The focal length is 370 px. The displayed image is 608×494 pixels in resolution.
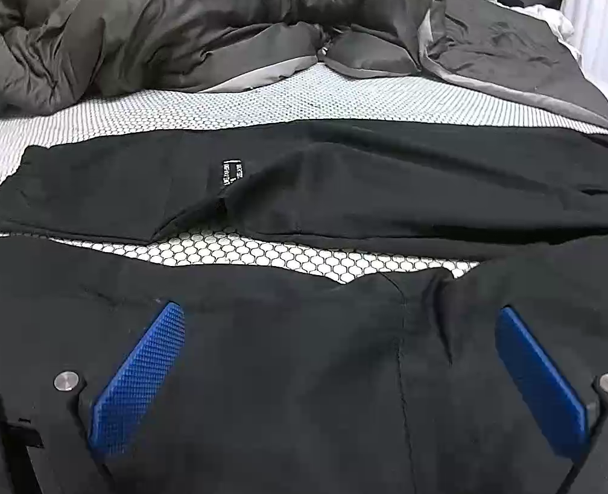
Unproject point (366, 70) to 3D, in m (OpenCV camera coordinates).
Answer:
(0.127, -0.368, 0.713)

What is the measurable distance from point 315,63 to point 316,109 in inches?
8.66

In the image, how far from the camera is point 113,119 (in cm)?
54.0

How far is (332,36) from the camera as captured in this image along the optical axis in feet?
2.604

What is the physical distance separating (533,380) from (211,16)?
71.0 centimetres

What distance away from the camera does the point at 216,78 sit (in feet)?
1.992

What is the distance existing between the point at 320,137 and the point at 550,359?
39.0cm

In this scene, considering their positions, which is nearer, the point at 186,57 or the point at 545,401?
the point at 545,401

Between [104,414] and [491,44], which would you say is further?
[491,44]

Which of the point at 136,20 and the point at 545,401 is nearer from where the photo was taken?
the point at 545,401

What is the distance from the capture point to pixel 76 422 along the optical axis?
2.41 inches

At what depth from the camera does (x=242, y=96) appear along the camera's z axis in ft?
2.051

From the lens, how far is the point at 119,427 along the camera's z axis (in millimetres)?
72

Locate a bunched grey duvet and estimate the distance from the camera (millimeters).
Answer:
(180,9), 542 millimeters

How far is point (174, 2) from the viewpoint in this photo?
53.7 centimetres

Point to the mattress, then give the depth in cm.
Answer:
[289,100], 63.2 cm

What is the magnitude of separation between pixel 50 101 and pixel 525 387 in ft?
2.502

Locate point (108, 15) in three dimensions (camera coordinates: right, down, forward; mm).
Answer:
(-364, -397, 507)

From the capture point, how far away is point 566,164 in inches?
14.86
